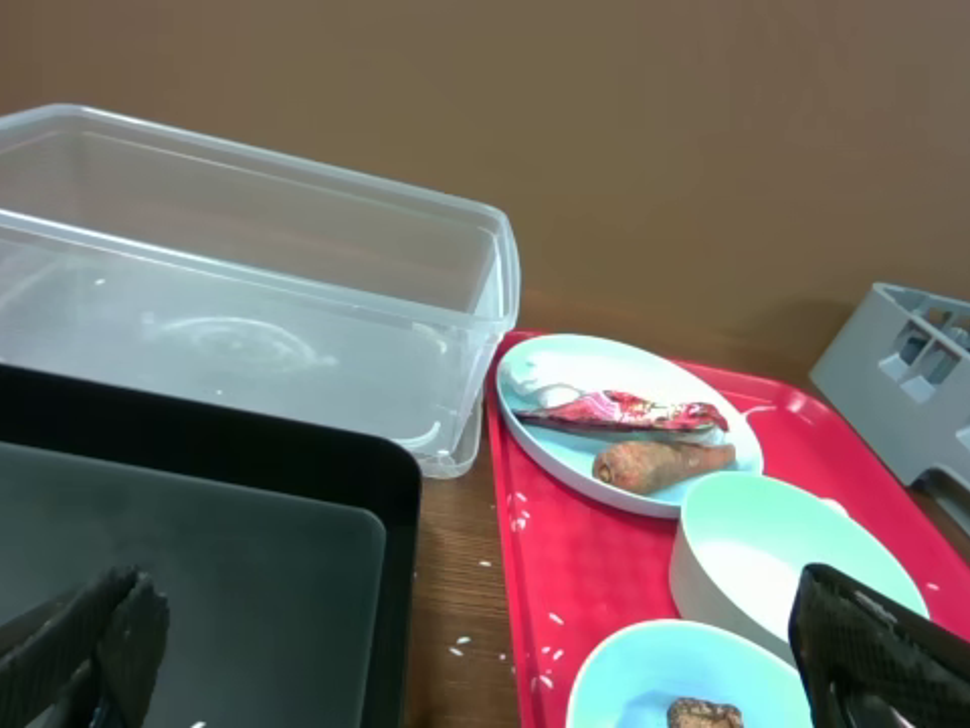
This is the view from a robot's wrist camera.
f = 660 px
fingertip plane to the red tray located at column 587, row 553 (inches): 8
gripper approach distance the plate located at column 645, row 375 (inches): 15
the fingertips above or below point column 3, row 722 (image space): above
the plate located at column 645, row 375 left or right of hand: right
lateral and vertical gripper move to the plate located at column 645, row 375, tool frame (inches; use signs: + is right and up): [+5, -6]
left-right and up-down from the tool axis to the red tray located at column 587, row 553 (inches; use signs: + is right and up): [+2, -7]
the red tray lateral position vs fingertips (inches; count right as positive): +2
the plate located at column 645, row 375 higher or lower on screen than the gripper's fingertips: higher
